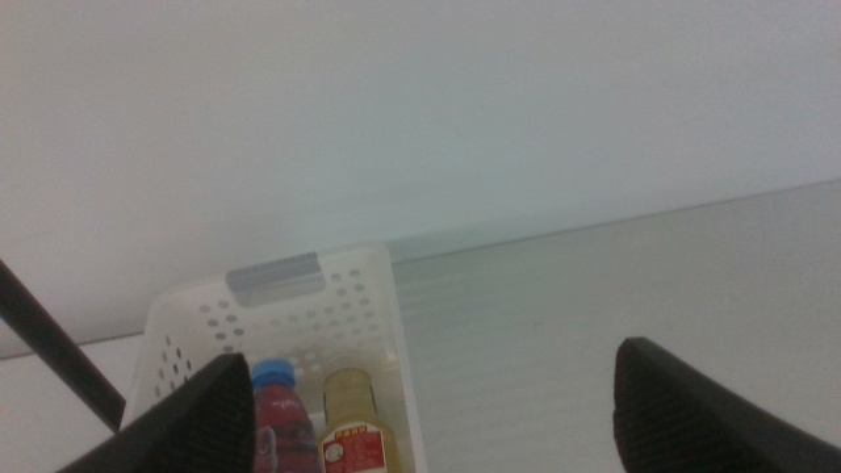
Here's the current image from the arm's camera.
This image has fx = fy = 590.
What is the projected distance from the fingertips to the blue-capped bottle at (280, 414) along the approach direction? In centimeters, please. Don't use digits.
twenty-four centimetres

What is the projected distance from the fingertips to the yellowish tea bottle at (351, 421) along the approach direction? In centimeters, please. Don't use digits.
twenty-six centimetres

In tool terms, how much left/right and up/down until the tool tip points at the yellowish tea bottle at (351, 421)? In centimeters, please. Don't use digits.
left: five centimetres; down: twenty-one centimetres

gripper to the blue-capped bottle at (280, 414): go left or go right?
left

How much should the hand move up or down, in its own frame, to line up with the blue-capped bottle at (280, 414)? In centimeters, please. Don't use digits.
down: nineteen centimetres

